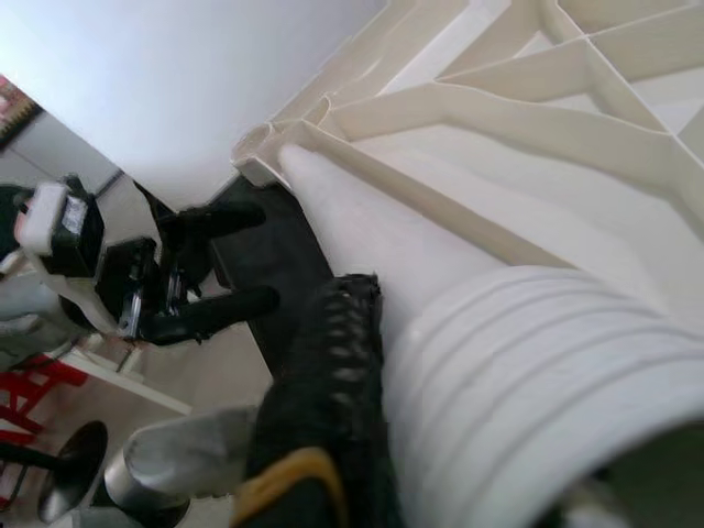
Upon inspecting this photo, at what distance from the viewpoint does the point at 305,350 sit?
0.242 ft

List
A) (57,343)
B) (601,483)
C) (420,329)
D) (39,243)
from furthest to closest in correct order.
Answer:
1. (57,343)
2. (39,243)
3. (420,329)
4. (601,483)

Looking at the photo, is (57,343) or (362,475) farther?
(57,343)

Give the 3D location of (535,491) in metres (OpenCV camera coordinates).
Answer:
(0.028, 0.035, 0.067)

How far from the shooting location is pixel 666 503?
0.265 feet

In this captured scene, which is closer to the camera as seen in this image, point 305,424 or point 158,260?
point 305,424

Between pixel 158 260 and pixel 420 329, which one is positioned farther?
pixel 158 260

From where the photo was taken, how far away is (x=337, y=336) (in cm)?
7.6

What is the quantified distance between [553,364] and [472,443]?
0.80 inches

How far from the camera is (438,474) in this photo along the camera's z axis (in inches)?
3.06

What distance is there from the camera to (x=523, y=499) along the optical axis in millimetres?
67

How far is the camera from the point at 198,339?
0.264 metres

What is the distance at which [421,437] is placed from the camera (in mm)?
83

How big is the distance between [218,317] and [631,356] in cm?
22.5

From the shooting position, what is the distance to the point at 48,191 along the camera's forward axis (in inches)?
8.86

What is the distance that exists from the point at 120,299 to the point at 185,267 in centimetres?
4.3

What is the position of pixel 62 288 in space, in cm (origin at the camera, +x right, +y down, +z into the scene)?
(-15.0, 1.6, 22.8)

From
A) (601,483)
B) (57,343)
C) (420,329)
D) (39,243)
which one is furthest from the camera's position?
(57,343)

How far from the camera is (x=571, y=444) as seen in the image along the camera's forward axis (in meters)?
0.069

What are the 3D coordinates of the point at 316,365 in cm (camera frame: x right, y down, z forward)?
(-0.6, 1.8, 7.3)

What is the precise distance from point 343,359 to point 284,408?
1.2 cm

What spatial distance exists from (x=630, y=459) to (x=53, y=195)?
0.842ft

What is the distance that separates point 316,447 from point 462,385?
3.2cm
